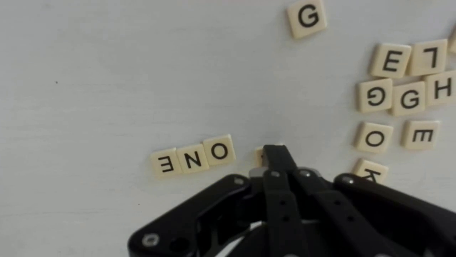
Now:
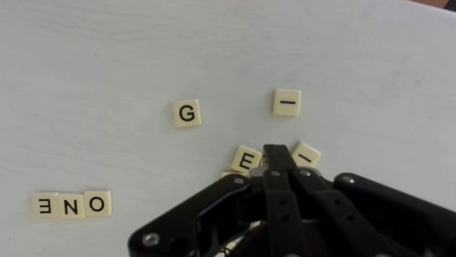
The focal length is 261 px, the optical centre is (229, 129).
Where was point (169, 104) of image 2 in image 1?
[284, 8]
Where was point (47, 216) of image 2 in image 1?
[171, 174]
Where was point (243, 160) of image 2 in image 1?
[388, 61]
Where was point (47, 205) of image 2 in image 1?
[168, 163]
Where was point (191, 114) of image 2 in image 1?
[314, 16]
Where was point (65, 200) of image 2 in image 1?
[185, 154]
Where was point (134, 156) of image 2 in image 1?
[250, 88]
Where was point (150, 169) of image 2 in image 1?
[271, 98]
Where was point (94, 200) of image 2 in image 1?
[216, 148]
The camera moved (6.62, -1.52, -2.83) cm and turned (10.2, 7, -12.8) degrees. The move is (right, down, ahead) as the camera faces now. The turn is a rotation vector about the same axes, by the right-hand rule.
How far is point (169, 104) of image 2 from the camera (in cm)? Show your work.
In image 1: (284, 8)
Lens distortion: small
With the camera's turn undone = (284, 8) rotated by (-10.2, -7, 12.8) degrees = (268, 73)
Disparity in x = 268 - 169 = 99 px
Pixels from centre = 268 - 229 = 39 px
Depth = (focal length · move right - pixels from centre · move ahead) / disparity = (261 · 6.62 - 39 · (-2.83)) / 99 = (1727.82 - (-110.37)) / 99 = 1838.19 / 99 = 18.6 cm
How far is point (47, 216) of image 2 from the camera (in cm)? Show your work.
In image 1: (171, 174)
Lens distortion: small
With the camera's turn undone = (171, 174) rotated by (-10.2, -7, 12.8) degrees = (118, 207)
Disparity in x = 118 - 47 = 71 px
Pixels from centre = 118 - 229 = -111 px
Depth = (focal length · move right - pixels from centre · move ahead) / disparity = (261 · 6.62 - (-111) · (-2.83)) / 71 = (1727.82 - 314.13) / 71 = 1413.69 / 71 = 19.9 cm
